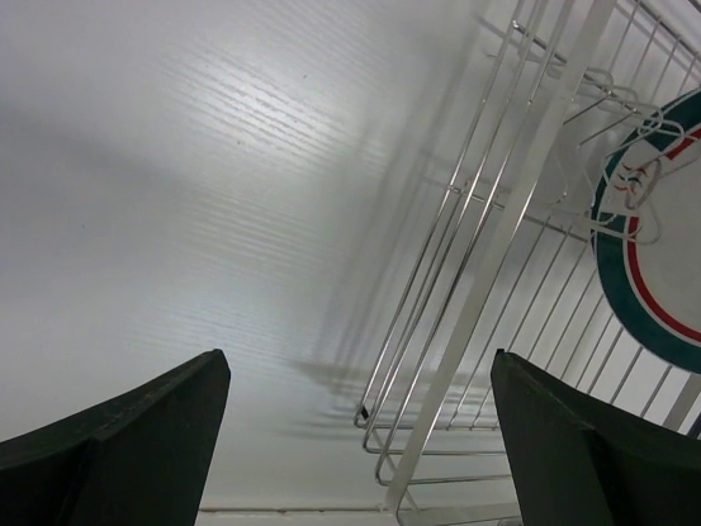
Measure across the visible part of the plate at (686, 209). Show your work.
True size ≈ 20.0 cm
Edges: (686, 95), (686, 369)
Size in pixels = 369 - 95 = 274 px
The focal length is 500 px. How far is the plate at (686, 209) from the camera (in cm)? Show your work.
Depth = focal length × true size / size in pixels = 500 × 20.0 / 274 = 36.5 cm
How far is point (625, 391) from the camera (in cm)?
60.6
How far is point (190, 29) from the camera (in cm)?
25.1
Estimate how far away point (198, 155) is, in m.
0.276
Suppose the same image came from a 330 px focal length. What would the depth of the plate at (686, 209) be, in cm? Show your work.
Depth = focal length × true size / size in pixels = 330 × 20.0 / 274 = 24.1 cm
